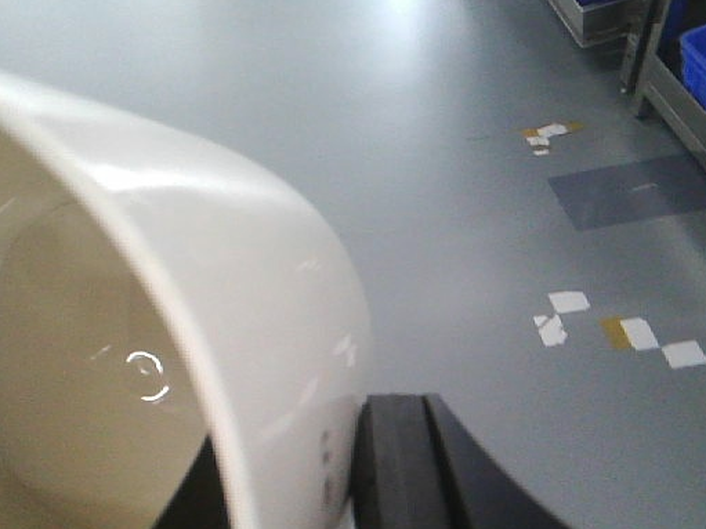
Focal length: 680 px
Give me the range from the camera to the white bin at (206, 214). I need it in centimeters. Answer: roughly 10 centimeters
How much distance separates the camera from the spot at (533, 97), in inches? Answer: roughly 68 inches
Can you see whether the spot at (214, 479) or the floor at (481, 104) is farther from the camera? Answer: the floor at (481, 104)
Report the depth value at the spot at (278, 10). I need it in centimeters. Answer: roughly 213 centimeters
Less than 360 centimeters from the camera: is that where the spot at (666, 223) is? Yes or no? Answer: yes
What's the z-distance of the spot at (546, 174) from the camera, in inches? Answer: roughly 61 inches
